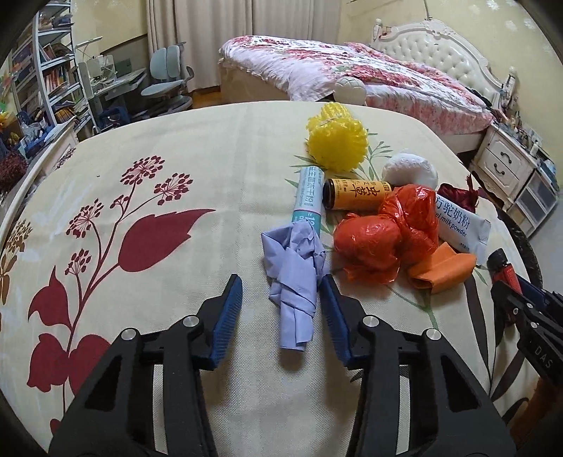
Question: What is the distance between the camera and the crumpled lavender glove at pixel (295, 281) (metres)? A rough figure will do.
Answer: About 0.11 m

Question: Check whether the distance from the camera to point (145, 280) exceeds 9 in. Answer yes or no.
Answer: No

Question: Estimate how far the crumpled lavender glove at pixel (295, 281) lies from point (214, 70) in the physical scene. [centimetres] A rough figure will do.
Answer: About 292 cm

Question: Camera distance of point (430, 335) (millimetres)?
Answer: About 63 mm

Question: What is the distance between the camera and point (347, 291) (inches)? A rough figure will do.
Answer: About 5 in

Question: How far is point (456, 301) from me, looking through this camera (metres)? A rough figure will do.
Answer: About 0.11 m

